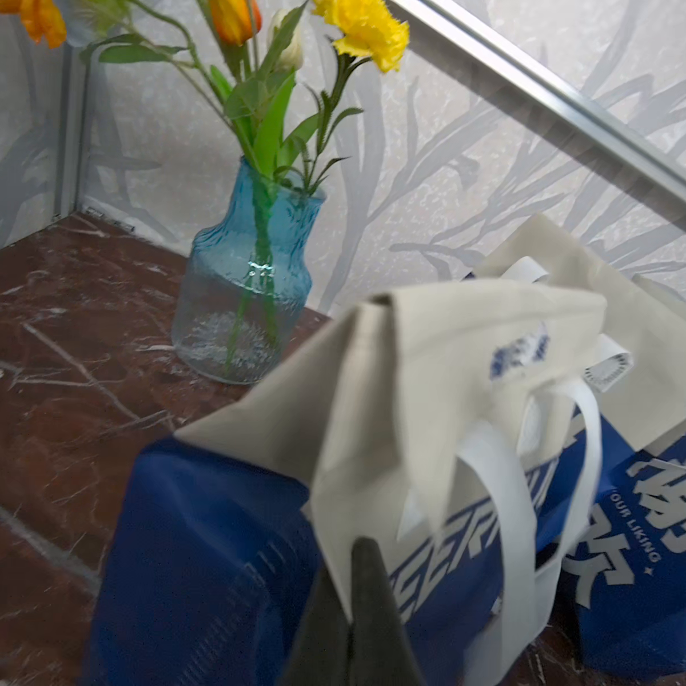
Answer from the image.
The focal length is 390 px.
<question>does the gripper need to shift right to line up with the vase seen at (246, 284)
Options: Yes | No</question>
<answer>No</answer>
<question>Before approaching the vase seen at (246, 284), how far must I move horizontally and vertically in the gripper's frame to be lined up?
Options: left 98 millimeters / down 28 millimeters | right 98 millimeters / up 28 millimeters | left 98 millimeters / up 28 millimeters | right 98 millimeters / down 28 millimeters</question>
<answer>left 98 millimeters / down 28 millimeters</answer>
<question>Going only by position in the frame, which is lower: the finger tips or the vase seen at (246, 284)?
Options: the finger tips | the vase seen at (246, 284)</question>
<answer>the finger tips</answer>
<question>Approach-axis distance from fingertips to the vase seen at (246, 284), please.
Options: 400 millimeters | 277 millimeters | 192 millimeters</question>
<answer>277 millimeters</answer>
